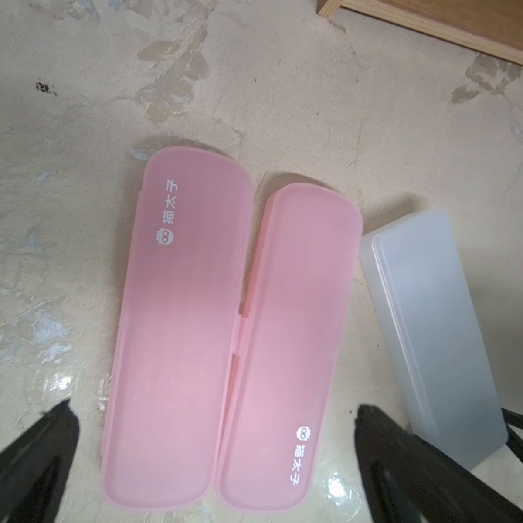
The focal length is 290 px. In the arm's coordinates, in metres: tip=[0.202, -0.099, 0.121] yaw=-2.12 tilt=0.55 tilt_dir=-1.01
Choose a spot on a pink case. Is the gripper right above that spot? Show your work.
Pink case: at (184, 329)
Spot straight below the gripper: (182, 343)
Offset right in the image ~ 0.002 m
Offset up in the image ~ 0.008 m
Image right, in the arm's axes = (cos(yaw), sin(yaw)) = (cos(-2.12), sin(-2.12)) = (-0.522, -0.853)
Image up, in the arm's axes = (-sin(yaw), cos(yaw)) = (0.853, -0.522)
Move = offset right * image right + offset up * image up = 0.002 * (-0.522, -0.853) + 0.008 * (0.853, -0.522) = (0.006, -0.006) m
Target = tip + move = (0.202, -0.099) + (0.006, -0.006) = (0.208, -0.105) m
Distance to move = sqrt(0.006**2 + (-0.006)**2) = 0.008 m
Lined up (within 0.02 m)? 0.008 < 0.02, so yes
